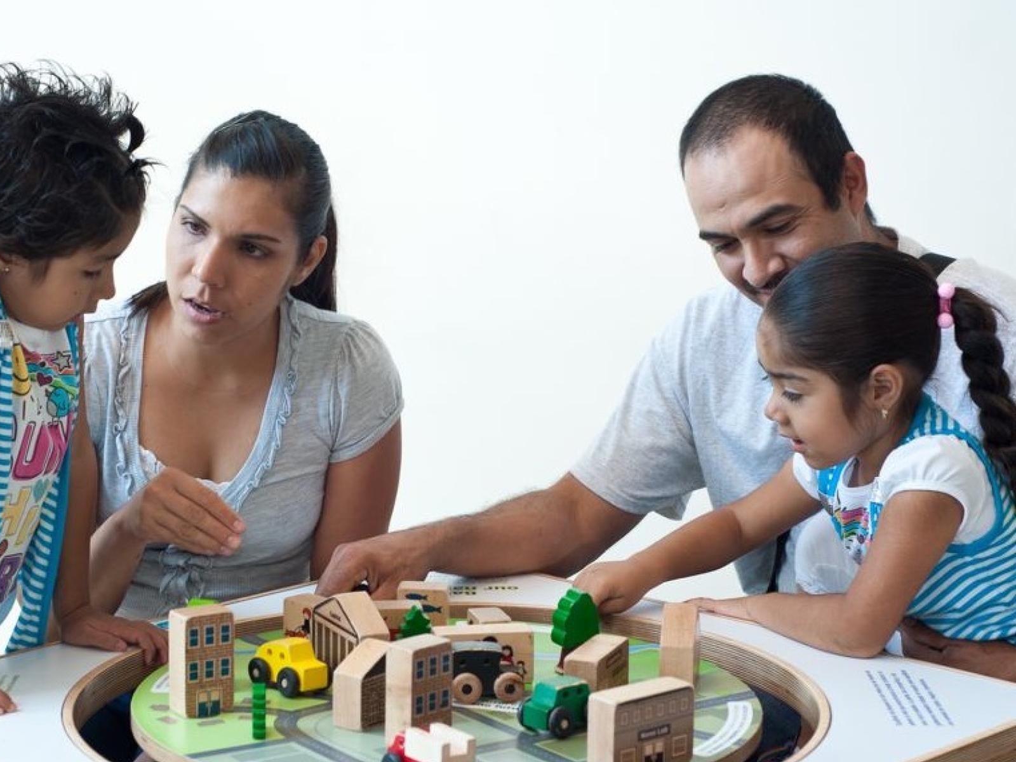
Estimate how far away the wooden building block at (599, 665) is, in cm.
192.2
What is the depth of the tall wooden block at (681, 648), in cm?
197.4
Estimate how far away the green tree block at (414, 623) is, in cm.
200.7
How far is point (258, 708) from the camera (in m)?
1.871
